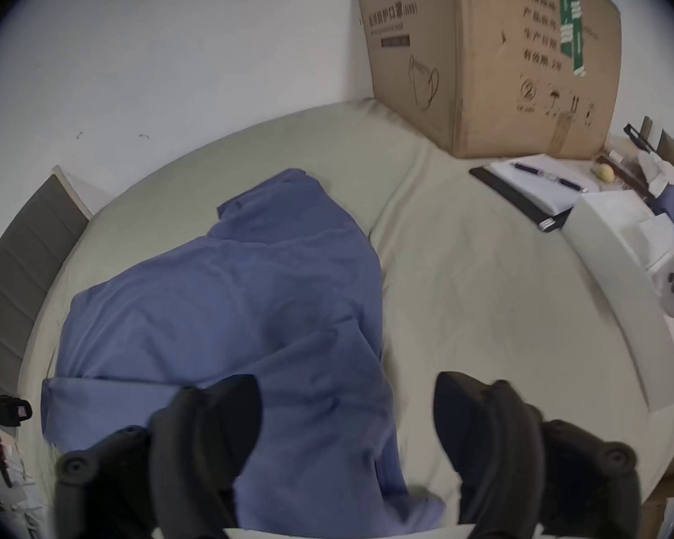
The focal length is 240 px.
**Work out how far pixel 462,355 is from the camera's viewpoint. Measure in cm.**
17.0 cm

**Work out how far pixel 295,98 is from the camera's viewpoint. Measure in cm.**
71.2 cm

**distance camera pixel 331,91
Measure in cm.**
71.3 cm

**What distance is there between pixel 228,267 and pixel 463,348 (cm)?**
26.0 cm

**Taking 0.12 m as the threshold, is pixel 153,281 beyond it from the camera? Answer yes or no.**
yes

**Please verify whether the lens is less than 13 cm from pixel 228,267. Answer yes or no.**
no

